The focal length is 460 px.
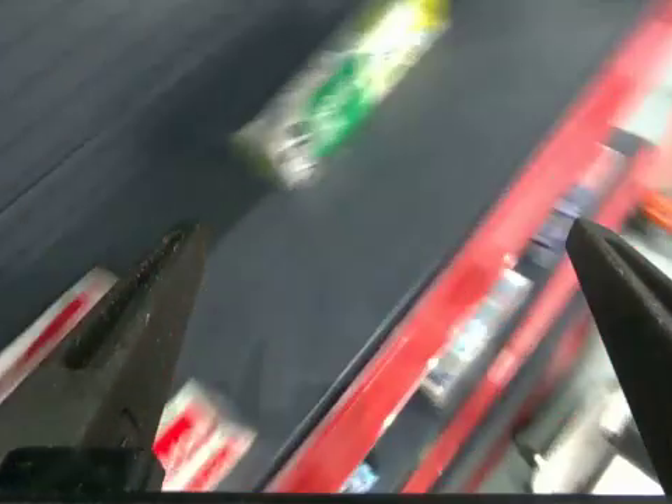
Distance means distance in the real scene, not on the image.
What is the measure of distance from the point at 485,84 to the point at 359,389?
0.853 ft

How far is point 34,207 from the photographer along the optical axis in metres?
0.361

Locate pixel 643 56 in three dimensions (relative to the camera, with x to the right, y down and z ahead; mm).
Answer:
(250, -159, 362)

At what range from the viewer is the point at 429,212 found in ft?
1.033

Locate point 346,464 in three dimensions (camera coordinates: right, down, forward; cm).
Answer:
(0.6, 12.6, 26.9)

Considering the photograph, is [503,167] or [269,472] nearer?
[269,472]

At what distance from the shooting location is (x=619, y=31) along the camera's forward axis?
0.368 metres

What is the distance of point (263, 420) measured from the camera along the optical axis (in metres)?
0.261

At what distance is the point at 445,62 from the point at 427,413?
0.447 meters

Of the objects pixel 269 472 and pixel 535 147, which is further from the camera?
pixel 535 147

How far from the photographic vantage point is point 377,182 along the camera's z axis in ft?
1.106

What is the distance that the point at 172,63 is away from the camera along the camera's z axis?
39.2 cm

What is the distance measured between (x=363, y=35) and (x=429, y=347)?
0.246m

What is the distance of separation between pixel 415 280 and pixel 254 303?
0.347ft

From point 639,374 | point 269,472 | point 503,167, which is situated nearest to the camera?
point 639,374

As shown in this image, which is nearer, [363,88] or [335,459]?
[335,459]

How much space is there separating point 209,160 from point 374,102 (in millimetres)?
145

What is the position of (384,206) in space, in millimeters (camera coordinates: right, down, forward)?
(34, -32, 324)

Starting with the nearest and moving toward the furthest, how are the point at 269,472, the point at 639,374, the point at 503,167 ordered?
1. the point at 639,374
2. the point at 269,472
3. the point at 503,167

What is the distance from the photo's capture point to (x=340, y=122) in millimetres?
361

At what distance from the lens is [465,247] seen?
297mm

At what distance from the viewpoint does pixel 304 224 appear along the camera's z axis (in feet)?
1.081
